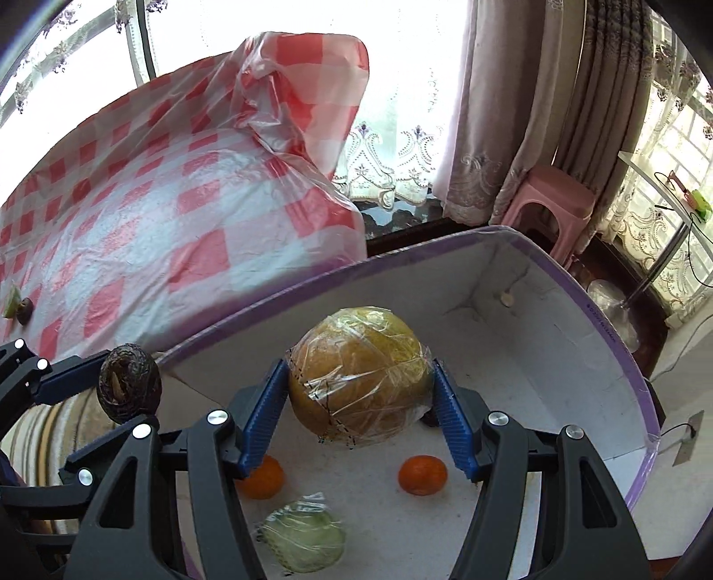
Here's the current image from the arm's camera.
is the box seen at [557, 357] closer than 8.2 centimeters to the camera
no
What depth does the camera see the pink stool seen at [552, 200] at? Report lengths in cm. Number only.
72.0
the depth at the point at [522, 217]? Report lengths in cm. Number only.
95.0
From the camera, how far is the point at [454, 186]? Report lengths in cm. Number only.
97.9
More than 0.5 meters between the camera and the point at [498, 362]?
no
